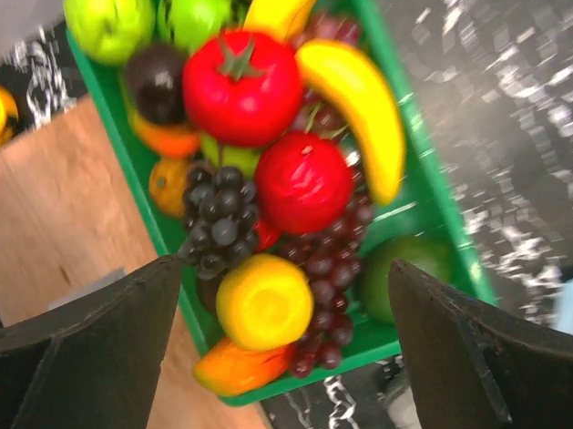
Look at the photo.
If the green apple at pixel (111, 19) and the banana at pixel (339, 71) swapped places, would the green apple at pixel (111, 19) end up farther right in the picture?
=> yes
If the lemon at pixel (264, 292) were nudged slightly to the left in the image, would the gap between it and the green apple at pixel (111, 19) in the photo shrink?
=> yes
